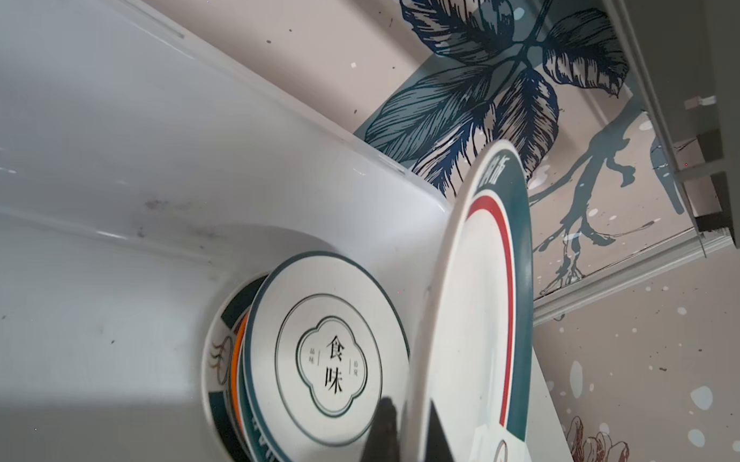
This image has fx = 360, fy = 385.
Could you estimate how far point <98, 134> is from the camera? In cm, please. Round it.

26 centimetres

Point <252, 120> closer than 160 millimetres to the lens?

no

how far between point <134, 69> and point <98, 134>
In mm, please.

59 millimetres

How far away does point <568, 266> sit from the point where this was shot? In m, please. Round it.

0.69 metres

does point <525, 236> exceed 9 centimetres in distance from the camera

yes

